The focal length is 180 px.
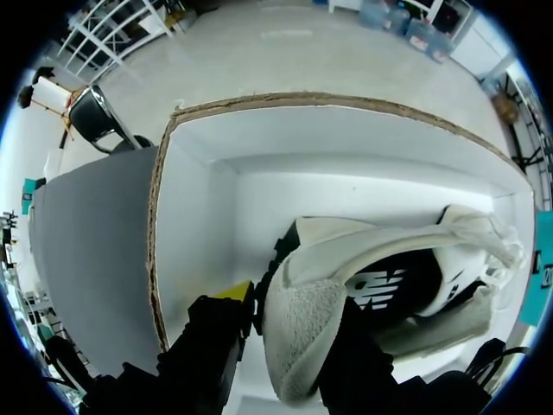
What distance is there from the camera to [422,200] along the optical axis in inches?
5.50

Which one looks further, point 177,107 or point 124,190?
point 177,107

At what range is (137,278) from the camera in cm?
17.0

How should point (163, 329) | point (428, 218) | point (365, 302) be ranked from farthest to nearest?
1. point (428, 218)
2. point (365, 302)
3. point (163, 329)

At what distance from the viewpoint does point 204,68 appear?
1079 millimetres

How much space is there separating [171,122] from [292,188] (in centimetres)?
10.9

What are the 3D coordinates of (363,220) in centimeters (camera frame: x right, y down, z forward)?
(7.4, 0.7, 14.5)

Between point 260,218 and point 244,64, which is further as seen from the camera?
point 244,64

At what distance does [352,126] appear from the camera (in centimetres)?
6.8

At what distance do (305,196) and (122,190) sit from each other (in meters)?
0.238

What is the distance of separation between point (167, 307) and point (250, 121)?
8.8cm

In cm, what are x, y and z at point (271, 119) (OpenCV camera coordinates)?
(-0.2, -3.7, 6.6)

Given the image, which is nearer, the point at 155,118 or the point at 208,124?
the point at 208,124

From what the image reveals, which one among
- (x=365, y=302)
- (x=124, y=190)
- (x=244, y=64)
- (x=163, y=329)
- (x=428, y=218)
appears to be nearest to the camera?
(x=163, y=329)

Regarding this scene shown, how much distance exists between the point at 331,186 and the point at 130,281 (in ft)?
0.881

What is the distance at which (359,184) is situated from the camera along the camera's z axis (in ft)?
0.483

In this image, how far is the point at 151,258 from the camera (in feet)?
0.195

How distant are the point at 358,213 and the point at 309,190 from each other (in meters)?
0.047

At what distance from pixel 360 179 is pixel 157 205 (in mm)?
151

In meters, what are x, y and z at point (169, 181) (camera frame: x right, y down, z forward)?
(-0.045, -0.013, 0.067)

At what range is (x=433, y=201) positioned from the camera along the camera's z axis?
138mm

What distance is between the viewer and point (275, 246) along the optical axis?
5.91 inches

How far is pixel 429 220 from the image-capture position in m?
0.138
